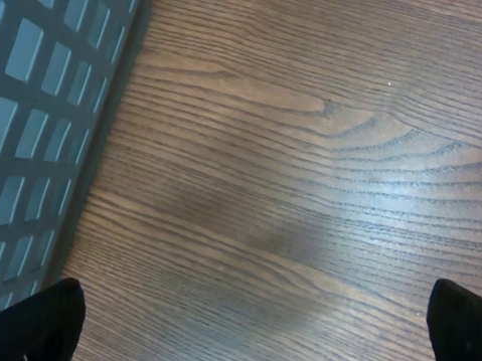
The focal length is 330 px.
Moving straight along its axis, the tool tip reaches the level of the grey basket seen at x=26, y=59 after 8 centimeters.
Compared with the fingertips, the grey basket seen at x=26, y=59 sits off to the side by 10 centimeters to the left.
